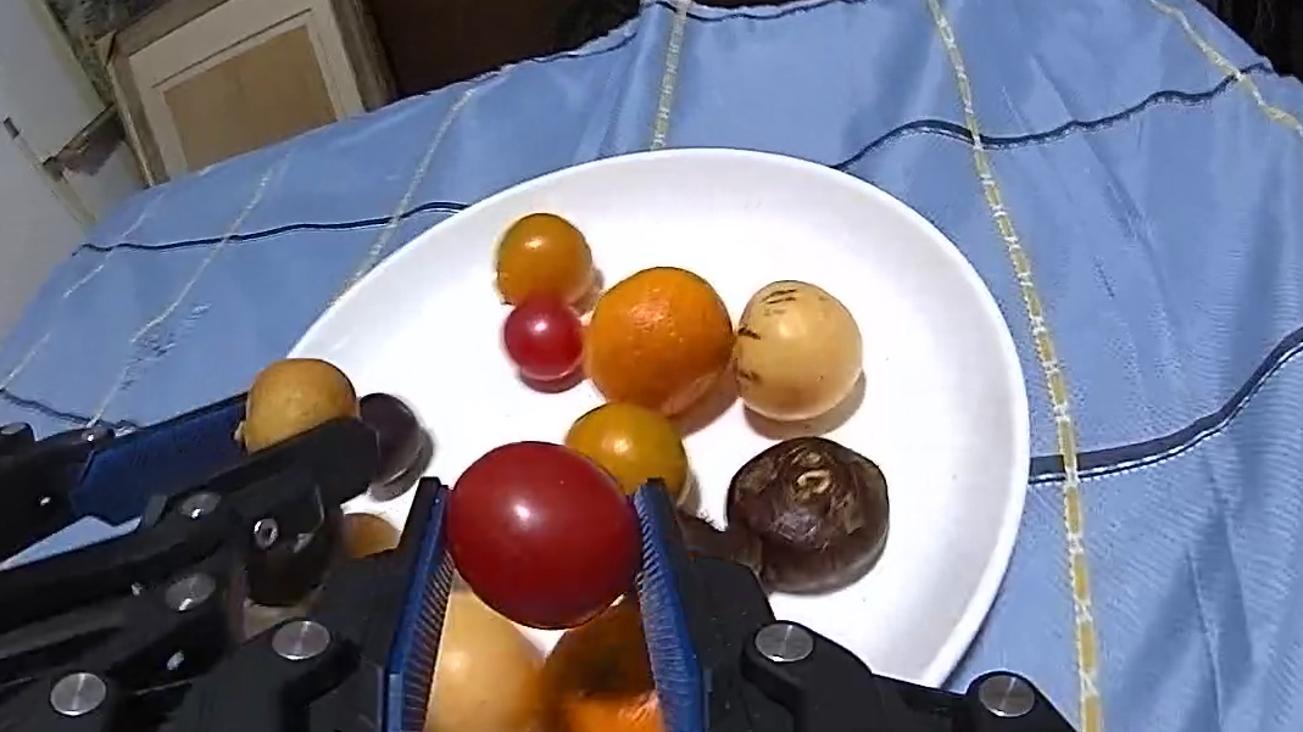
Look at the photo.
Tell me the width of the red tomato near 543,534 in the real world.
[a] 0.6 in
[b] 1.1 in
[b] 1.1 in
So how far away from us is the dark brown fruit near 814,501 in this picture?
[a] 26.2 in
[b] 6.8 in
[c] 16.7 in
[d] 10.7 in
[b] 6.8 in
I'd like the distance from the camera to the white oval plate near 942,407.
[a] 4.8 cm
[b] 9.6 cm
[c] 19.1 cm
[c] 19.1 cm
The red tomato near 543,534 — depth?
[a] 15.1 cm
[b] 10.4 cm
[b] 10.4 cm
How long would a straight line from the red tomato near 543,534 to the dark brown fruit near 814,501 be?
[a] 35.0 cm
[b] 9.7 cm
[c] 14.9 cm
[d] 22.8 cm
[b] 9.7 cm
